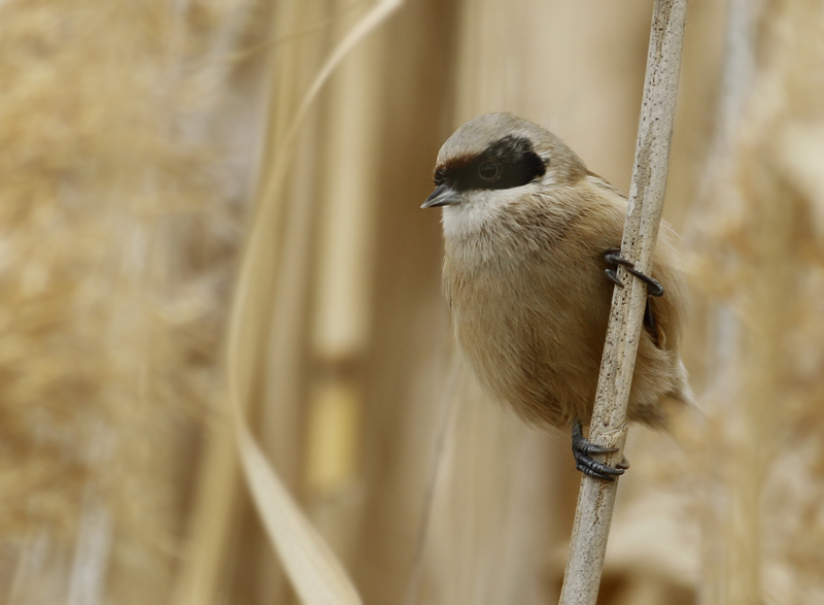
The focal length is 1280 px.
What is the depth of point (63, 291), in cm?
30.1
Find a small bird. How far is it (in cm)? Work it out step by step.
Pixel: (548, 280)
Edge pixels: (471, 120), (625, 466)
Span in pixels = sqrt((625 - 471)**2 + (466 - 120)**2) = 379 px
True span ~ 7.3 cm
Depth = focal length * true span / span in pixels = 1280 * 7.3 / 379 = 24.7 cm
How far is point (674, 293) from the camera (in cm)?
25.4
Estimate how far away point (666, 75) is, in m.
0.205
